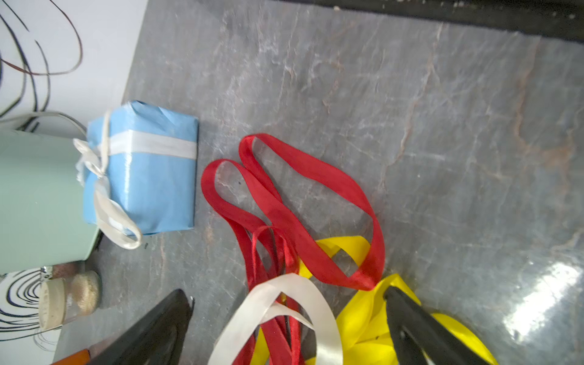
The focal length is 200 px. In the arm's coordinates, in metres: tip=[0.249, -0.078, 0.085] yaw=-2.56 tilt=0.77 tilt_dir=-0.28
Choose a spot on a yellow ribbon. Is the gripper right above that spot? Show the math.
Yellow ribbon: at (362, 321)
Where the gripper would land: (341, 259)
Offset right in the image ≈ 0.018 m
Offset up in the image ≈ -0.033 m
Image right, in the arm's axes = (cos(yaw), sin(yaw)) = (cos(-2.56), sin(-2.56)) = (-0.836, -0.549)
Image up, in the arm's axes = (-sin(yaw), cos(yaw)) = (0.549, -0.836)
Move = offset right × image right + offset up × image up = 0.018 × (-0.836, -0.549) + (-0.033) × (0.549, -0.836) = (-0.033, 0.018) m
Goal = tip + move = (0.249, -0.078) + (-0.033, 0.018) = (0.216, -0.060) m
Length of the move = √((-0.033)² + 0.018²) = 0.038 m
Lined up (within 0.02 m)? 0.038 ≥ 0.02, so no
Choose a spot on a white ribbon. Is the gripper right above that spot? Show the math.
White ribbon: at (258, 308)
Where the gripper would land: (341, 259)
Offset right in the image ≈ -0.061 m
Offset up in the image ≈ -0.040 m
Image right, in the arm's axes = (cos(yaw), sin(yaw)) = (cos(-2.56), sin(-2.56)) = (-0.836, -0.549)
Image up, in the arm's axes = (-sin(yaw), cos(yaw)) = (0.549, -0.836)
Move = offset right × image right + offset up × image up = -0.061 × (-0.836, -0.549) + (-0.040) × (0.549, -0.836) = (0.029, 0.067) m
Goal = tip + move = (0.249, -0.078) + (0.029, 0.067) = (0.278, -0.011) m
Length of the move = √(0.029² + 0.067²) = 0.073 m
Lined up (within 0.02 m)? 0.073 ≥ 0.02, so no
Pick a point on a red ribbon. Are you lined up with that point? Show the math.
Red ribbon: at (295, 244)
Where the gripper would land: (341, 259)
Offset right in the image ≈ -0.036 m
Offset up in the image ≈ 0.008 m
Image right, in the arm's axes = (cos(yaw), sin(yaw)) = (cos(-2.56), sin(-2.56)) = (-0.836, -0.549)
Image up, in the arm's axes = (-sin(yaw), cos(yaw)) = (0.549, -0.836)
Move = offset right × image right + offset up × image up = -0.036 × (-0.836, -0.549) + 0.008 × (0.549, -0.836) = (0.034, 0.013) m
Goal = tip + move = (0.249, -0.078) + (0.034, 0.013) = (0.283, -0.065) m
Length of the move = √(0.034² + 0.013²) = 0.036 m
Lined up (within 0.02 m)? 0.036 ≥ 0.02, so no
